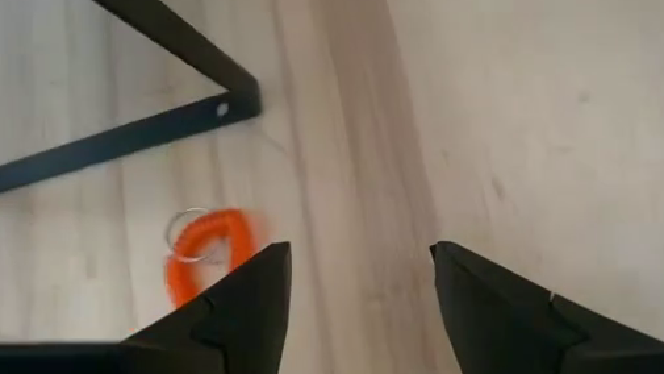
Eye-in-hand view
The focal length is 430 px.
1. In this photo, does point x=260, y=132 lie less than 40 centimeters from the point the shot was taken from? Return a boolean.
true
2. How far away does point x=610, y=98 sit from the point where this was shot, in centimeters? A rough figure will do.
about 15 centimeters
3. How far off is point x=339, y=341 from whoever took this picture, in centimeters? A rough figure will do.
about 17 centimeters
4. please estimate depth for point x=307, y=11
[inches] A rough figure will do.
about 8 inches
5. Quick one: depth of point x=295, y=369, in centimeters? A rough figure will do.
about 17 centimeters
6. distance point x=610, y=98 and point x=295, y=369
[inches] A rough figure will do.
about 6 inches
